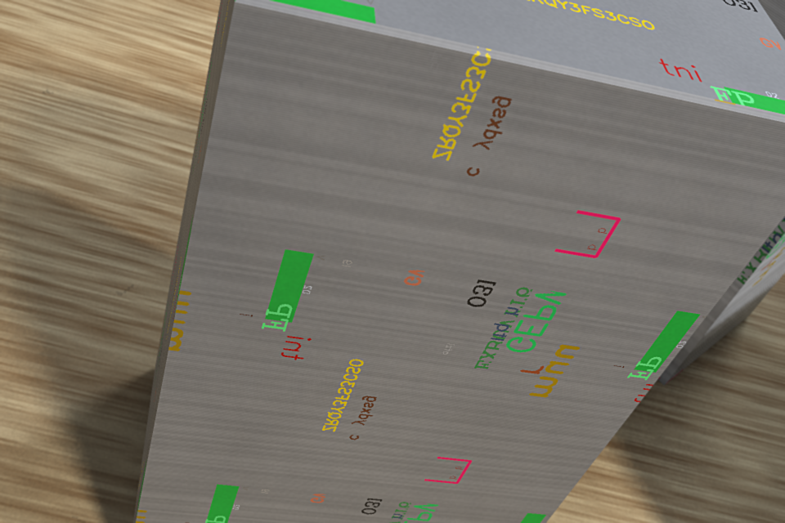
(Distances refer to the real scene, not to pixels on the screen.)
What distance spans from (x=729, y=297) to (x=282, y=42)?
206 mm

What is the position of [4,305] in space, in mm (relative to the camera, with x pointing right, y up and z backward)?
(-109, -12, -262)

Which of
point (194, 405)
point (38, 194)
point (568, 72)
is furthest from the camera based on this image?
point (38, 194)

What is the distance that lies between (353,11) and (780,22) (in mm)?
168

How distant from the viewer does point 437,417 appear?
0.596ft

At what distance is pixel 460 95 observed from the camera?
0.128m

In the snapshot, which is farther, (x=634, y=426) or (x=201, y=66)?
(x=201, y=66)

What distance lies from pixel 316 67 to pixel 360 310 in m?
0.049

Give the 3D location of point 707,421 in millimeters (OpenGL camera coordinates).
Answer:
(104, -53, -309)

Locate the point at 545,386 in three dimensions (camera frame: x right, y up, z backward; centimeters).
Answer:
(2.9, -2.4, -17.7)

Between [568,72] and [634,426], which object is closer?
[568,72]

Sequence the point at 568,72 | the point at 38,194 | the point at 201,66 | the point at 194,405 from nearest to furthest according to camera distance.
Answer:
1. the point at 568,72
2. the point at 194,405
3. the point at 38,194
4. the point at 201,66

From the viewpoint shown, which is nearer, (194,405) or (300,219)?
(300,219)

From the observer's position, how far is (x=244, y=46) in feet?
0.395

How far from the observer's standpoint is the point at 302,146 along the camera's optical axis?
0.435 feet

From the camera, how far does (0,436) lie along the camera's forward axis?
23.4cm

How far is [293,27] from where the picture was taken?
119 mm

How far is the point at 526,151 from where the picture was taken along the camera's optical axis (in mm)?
136

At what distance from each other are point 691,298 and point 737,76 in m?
0.041

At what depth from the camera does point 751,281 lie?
0.942 ft

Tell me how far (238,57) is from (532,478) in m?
0.118

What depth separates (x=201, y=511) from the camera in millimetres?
201

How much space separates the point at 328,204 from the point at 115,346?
14.4cm
